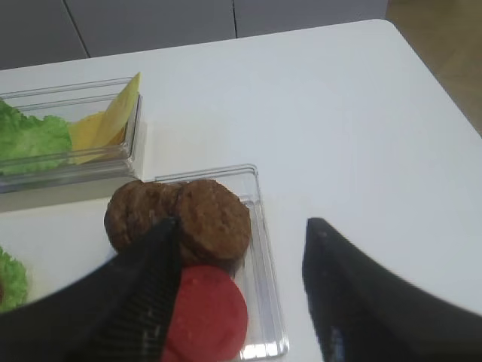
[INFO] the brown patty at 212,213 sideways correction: 3.0 centimeters to the left
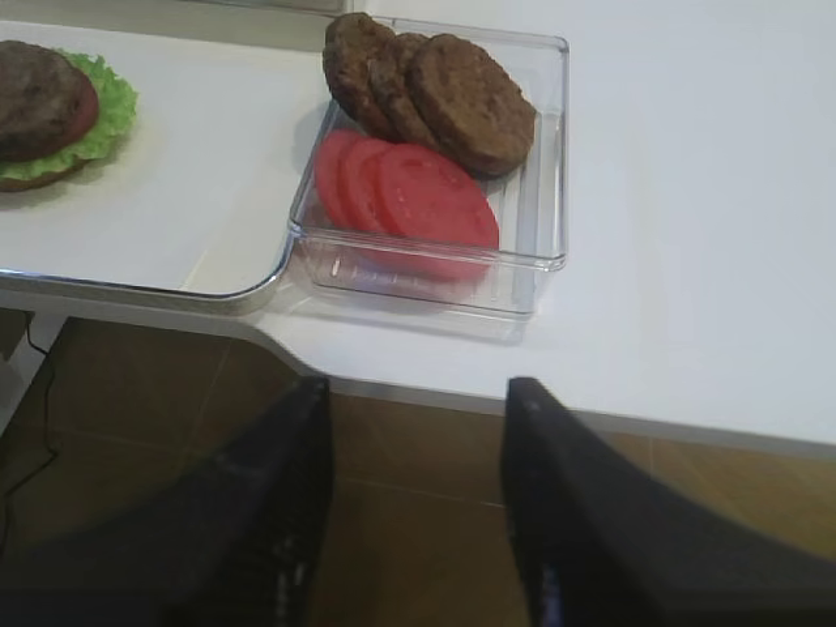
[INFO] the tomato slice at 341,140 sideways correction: 4.0 centimeters to the left
